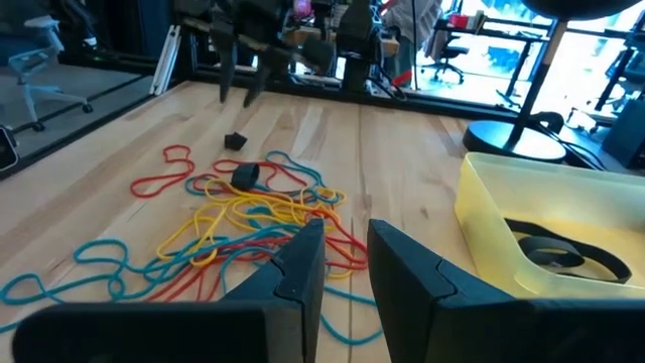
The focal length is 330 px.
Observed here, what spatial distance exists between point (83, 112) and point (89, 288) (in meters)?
2.899

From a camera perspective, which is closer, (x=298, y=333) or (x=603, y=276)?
(x=298, y=333)

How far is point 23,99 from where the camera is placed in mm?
2456

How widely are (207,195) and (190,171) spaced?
55mm

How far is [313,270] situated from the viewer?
0.072 metres

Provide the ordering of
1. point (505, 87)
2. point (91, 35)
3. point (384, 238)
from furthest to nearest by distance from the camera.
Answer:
point (505, 87) > point (91, 35) > point (384, 238)

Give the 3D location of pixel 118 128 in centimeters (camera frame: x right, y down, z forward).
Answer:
(-29.0, -7.3, 46.9)

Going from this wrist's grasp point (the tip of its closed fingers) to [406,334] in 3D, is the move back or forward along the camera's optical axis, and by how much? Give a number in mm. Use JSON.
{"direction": "back", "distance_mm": 35}

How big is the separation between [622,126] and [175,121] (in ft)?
12.799

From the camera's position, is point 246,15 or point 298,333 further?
point 246,15

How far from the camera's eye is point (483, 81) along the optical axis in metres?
3.891

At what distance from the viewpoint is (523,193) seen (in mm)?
384

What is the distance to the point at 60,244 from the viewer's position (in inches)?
10.77

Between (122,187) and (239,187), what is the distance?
0.123 metres

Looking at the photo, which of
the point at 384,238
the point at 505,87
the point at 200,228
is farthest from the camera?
the point at 505,87

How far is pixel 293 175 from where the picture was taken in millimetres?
412

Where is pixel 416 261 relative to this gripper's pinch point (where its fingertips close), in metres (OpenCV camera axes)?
(0.011, 0.000, -0.034)

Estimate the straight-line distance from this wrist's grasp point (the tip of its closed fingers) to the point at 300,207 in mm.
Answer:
241

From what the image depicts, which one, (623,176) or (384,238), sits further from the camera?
(623,176)

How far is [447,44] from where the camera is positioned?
3.765m

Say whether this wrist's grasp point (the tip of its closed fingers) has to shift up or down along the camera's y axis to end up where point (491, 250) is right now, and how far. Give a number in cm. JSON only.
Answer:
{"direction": "down", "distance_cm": 4.1}

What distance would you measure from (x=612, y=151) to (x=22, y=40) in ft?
16.199

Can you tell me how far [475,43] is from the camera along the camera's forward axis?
3719 mm

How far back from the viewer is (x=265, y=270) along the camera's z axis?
7.0 cm

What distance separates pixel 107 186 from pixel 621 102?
4.615 m

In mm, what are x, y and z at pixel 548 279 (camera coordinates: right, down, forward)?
(151, 66, 215)

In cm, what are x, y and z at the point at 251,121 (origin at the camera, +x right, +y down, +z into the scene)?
(-11.5, -9.7, 54.8)
